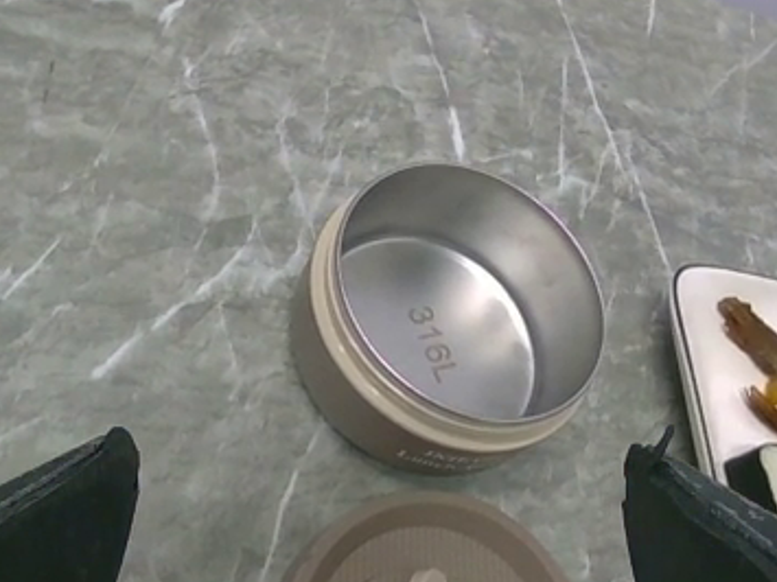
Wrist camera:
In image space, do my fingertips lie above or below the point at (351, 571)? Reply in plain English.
The fingertips appear above the point at (351, 571) in the picture.
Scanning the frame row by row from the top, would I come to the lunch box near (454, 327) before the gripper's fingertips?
Yes.
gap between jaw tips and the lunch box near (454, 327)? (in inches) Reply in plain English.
The gap from the gripper tips to the lunch box near (454, 327) is around 8.3 in.
